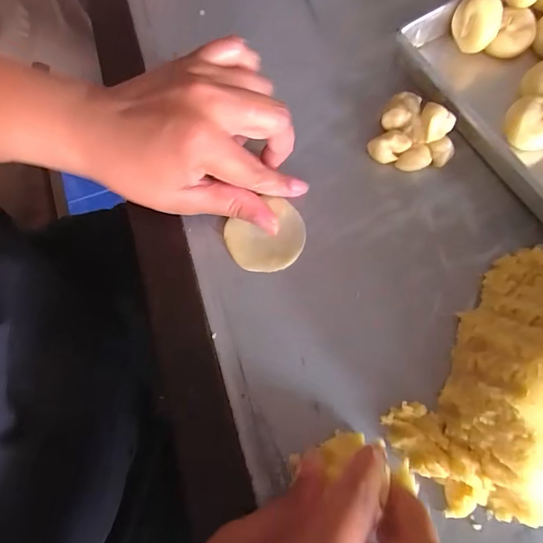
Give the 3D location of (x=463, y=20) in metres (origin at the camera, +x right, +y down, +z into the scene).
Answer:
(0.147, -0.193, 0.327)

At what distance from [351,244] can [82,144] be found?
18.7 centimetres

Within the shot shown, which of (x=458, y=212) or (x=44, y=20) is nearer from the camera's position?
(x=458, y=212)

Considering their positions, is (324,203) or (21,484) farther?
(324,203)

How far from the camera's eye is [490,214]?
30.5 cm

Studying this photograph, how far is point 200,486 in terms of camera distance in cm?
26.1

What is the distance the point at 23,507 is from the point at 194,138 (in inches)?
9.34

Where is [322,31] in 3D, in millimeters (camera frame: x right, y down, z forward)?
(44, -204, 359)

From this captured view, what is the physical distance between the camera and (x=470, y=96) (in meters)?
0.376

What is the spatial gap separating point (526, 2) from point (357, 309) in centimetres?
27.7

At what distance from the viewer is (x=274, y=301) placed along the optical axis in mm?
282

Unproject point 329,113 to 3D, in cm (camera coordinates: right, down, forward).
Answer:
(4.6, -12.5, 33.3)

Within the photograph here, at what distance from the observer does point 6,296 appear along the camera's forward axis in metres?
0.248

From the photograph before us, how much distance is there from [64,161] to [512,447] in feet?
0.989

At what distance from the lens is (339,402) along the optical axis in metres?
0.259

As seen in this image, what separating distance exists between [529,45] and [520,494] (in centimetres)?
32.4

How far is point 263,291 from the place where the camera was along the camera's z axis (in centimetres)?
28.3

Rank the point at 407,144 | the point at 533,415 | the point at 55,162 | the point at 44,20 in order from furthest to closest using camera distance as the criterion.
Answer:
the point at 44,20 > the point at 407,144 > the point at 55,162 > the point at 533,415

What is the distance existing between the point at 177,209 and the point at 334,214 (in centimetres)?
11.1

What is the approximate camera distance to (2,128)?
0.852 ft

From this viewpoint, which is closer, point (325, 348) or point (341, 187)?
point (325, 348)

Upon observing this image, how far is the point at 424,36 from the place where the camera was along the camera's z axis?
1.143ft

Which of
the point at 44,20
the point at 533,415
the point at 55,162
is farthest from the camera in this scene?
the point at 44,20
